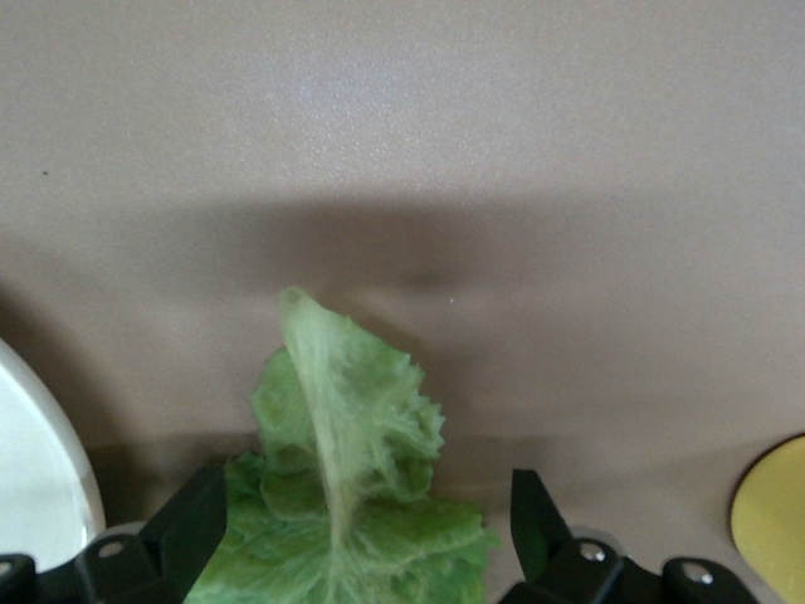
is the beige plate at (39, 480) on the right of the claw? (Y/N) N.
Is the leaf at (354, 415) to the left or right of the beige plate at (39, 480) in the image? Right.
